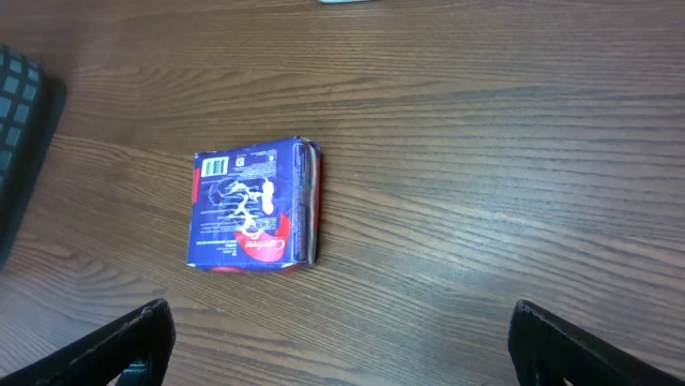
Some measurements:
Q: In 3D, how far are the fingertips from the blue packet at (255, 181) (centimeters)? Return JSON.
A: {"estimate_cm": 24.6}
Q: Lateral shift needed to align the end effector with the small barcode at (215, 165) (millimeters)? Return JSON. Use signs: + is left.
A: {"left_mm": 126}
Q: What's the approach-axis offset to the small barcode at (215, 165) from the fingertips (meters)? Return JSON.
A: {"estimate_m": 0.254}
